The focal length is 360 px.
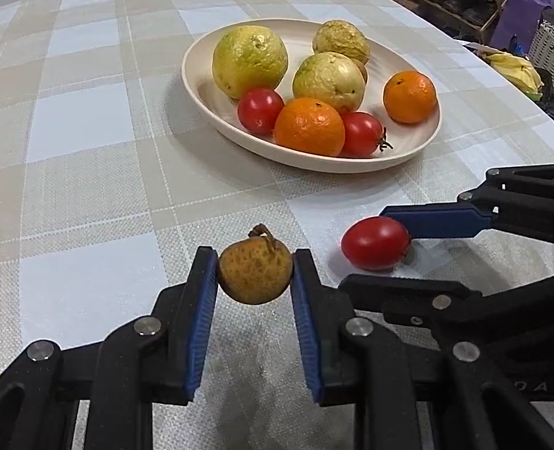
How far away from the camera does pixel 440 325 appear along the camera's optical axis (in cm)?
11.5

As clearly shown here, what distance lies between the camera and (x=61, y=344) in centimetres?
15.2

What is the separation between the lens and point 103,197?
0.691 feet

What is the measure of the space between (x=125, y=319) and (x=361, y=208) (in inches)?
6.38

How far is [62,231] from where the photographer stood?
190 millimetres

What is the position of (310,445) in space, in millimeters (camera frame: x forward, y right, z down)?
(146, 17, 106)

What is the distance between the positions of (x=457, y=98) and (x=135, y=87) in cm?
34.3

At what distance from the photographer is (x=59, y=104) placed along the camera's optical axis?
257 mm

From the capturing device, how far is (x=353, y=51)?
11.74 inches

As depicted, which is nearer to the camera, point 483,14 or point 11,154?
point 11,154

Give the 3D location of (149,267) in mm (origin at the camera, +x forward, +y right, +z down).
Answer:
(189, -70, 25)

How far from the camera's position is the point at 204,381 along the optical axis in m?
0.16

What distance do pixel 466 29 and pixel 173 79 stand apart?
5.878 ft

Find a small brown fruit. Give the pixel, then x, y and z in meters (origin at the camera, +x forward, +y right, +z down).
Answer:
(255,270), at (0.104, -0.006, 0.013)

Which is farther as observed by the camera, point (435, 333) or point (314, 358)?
point (435, 333)

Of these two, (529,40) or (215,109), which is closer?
(215,109)

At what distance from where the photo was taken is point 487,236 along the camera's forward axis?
22.1cm

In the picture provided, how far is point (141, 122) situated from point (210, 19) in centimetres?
22.3
